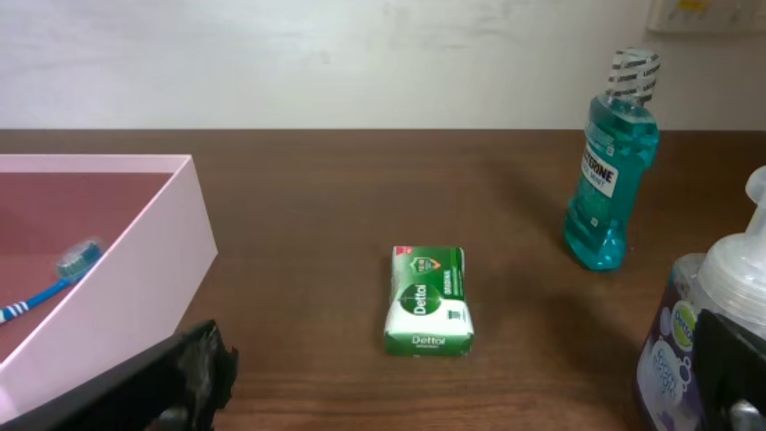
To fit around the green soap packet @ (427, 331), the fingers should spread 0.049 metres.
